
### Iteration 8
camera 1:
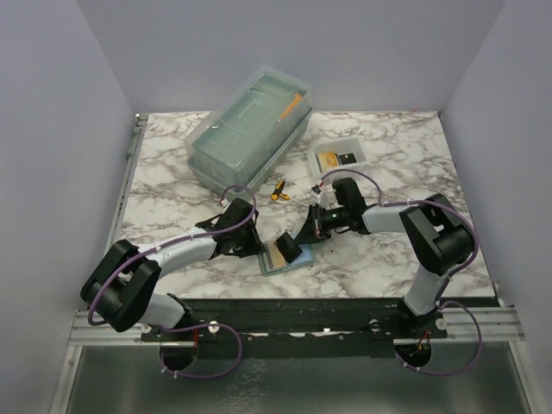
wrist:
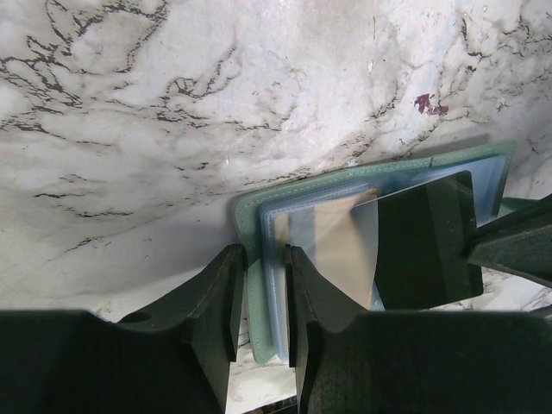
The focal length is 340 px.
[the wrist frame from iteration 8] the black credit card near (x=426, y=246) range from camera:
16.7 cm

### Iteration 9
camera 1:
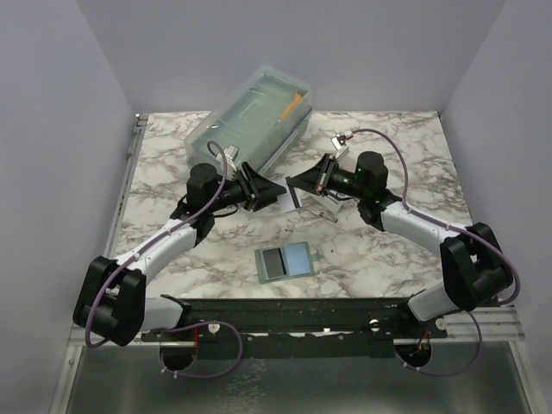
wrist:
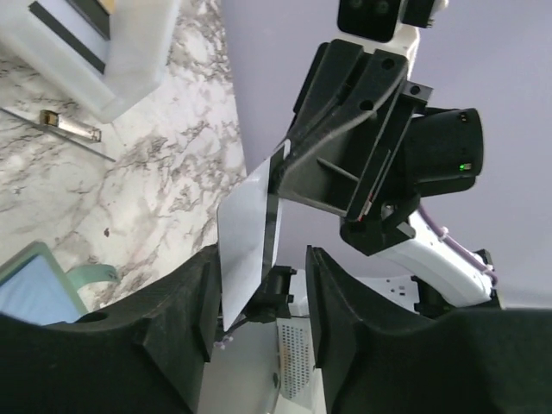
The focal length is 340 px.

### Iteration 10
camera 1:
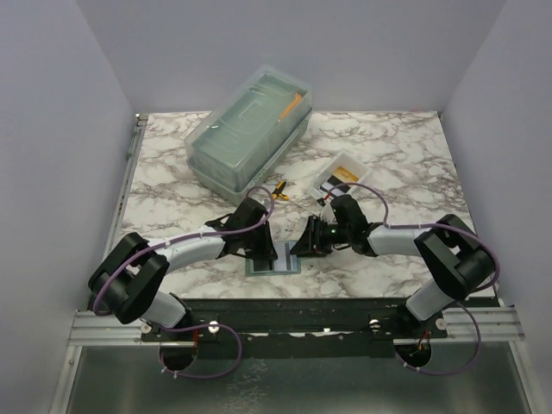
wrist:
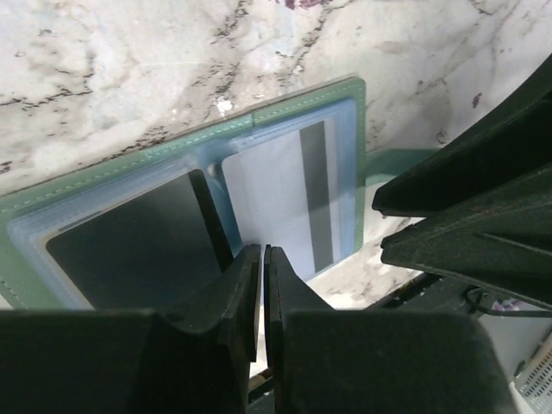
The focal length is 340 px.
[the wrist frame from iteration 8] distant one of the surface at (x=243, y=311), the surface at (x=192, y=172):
the surface at (x=243, y=311)
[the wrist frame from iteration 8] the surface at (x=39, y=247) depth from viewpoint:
11.6 cm
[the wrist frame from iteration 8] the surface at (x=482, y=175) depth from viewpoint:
18.3 cm
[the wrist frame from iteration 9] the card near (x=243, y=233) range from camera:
14.5 cm
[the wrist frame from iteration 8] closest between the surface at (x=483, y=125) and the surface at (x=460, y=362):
the surface at (x=460, y=362)
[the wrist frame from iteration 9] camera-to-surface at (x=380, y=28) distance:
22.1 cm
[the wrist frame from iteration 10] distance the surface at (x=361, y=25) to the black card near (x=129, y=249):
13.1 cm
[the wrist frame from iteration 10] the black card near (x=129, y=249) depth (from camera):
12.2 cm
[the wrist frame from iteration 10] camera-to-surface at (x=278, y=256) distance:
12.5 cm
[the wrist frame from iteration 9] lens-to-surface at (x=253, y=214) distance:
14.5 cm
